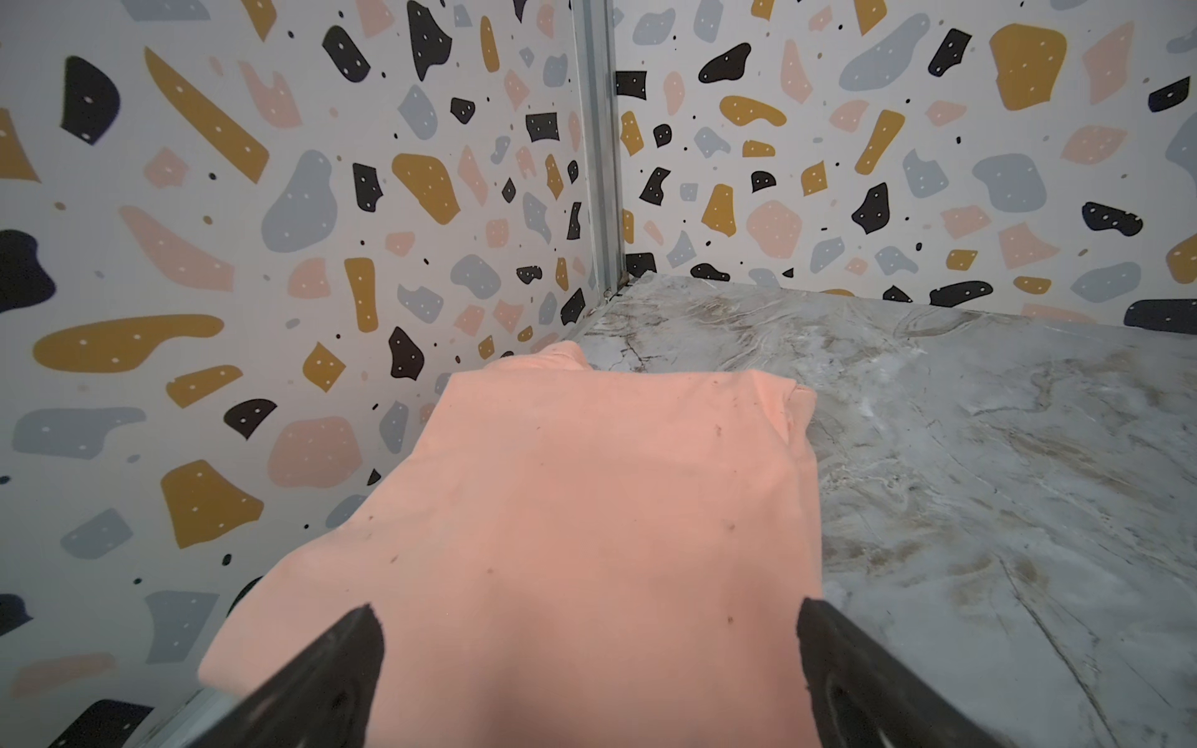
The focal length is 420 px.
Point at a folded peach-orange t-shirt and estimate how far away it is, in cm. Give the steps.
Position in the image: (583, 505)
Edges: (305, 544), (820, 544)
Apparent span = 820 − 305 = 515 px
Real span ≈ 23.3 cm
Distance = focal length × real span ÷ apparent span = 420 × 23.3 ÷ 515 = 19.0 cm
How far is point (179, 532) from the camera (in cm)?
23.2
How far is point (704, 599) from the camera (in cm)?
16.2
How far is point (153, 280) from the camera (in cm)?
20.6
